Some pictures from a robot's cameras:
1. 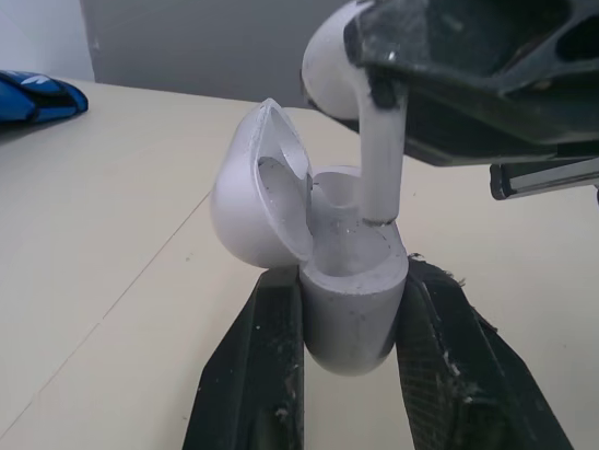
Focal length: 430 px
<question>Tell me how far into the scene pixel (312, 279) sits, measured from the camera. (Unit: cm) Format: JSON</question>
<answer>{"value_cm": 7.6}</answer>
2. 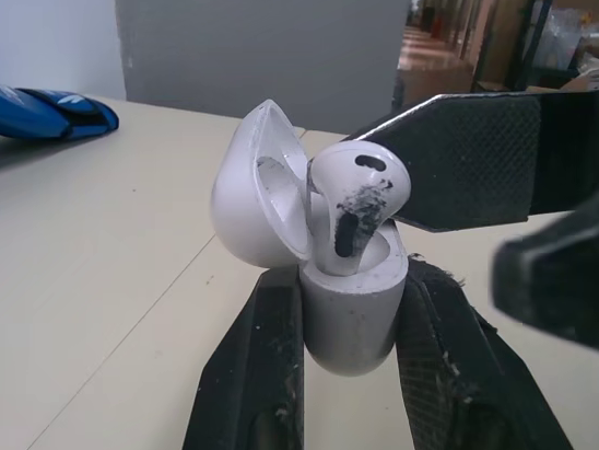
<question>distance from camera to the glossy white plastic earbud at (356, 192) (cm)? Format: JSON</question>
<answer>{"value_cm": 6.9}</answer>
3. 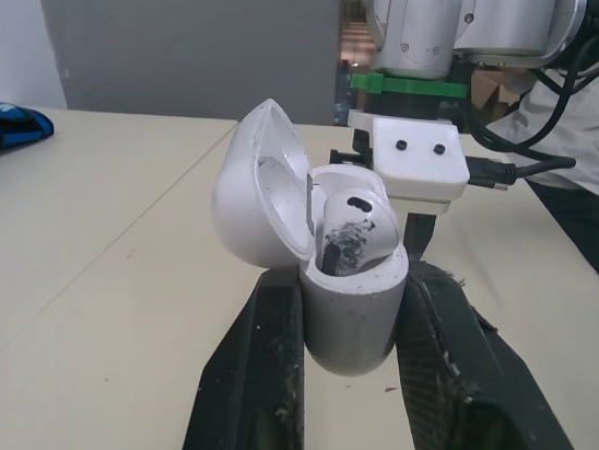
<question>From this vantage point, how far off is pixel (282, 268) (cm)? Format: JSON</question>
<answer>{"value_cm": 8.0}</answer>
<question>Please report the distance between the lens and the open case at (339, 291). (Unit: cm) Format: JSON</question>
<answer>{"value_cm": 7.2}</answer>
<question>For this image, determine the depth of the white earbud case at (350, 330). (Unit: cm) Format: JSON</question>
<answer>{"value_cm": 7.7}</answer>
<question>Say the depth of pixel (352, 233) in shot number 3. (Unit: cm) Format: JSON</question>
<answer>{"value_cm": 7.6}</answer>
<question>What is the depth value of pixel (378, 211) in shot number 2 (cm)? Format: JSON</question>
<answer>{"value_cm": 7.3}</answer>
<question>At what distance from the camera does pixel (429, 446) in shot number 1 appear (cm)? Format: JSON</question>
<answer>{"value_cm": 6.7}</answer>
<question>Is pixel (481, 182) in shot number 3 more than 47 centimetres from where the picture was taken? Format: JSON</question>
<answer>{"value": false}</answer>
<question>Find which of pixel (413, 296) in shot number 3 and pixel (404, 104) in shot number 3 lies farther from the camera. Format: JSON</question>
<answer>{"value": "pixel (404, 104) in shot number 3"}</answer>
